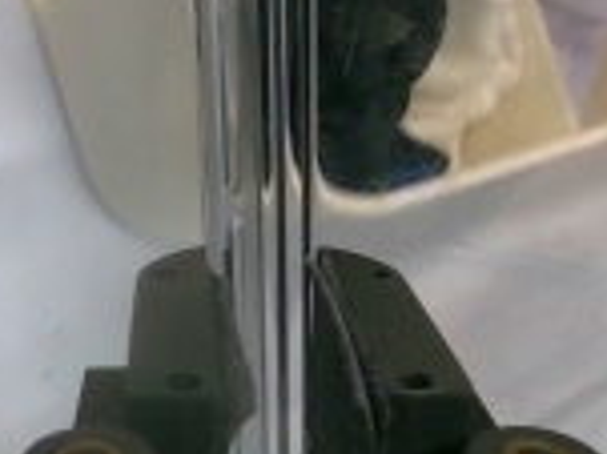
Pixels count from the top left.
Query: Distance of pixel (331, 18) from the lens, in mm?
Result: roughly 164 mm
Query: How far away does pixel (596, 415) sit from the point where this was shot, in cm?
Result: roughly 29.5 cm
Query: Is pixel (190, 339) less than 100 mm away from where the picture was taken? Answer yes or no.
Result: yes
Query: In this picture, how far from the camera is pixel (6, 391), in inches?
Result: roughly 7.2 in
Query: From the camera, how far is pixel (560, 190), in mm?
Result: roughly 279 mm
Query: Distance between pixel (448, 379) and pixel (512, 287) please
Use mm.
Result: roughly 196 mm
